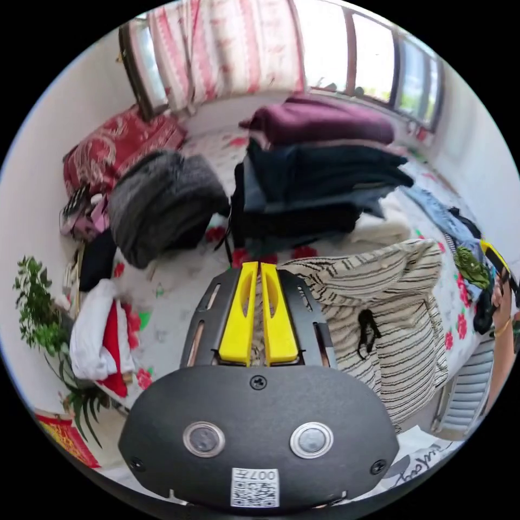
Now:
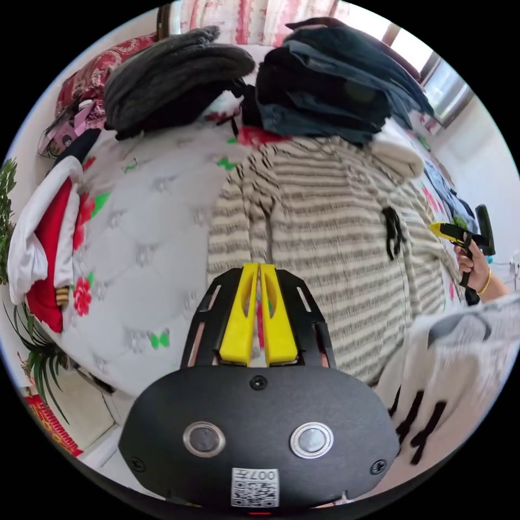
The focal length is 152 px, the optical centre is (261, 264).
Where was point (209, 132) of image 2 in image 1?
[211, 260]
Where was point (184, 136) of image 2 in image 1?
[193, 264]
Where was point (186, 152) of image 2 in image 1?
[197, 284]
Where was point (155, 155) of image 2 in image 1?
[175, 283]
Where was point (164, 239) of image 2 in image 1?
hidden
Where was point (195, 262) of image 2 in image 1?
hidden
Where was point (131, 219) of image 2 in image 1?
[172, 339]
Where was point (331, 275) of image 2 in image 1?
hidden
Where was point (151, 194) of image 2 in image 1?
[181, 322]
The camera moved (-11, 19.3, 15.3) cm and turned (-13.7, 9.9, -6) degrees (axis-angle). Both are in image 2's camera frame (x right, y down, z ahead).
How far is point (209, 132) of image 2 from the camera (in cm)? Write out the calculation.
Same point in image 1: (211, 260)
Lens distortion: too large to triangulate
Estimated depth ≈ 29.8 cm
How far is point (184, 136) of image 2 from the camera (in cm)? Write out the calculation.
Same point in image 1: (193, 264)
Lens distortion: too large to triangulate
Estimated depth ≈ 28.8 cm
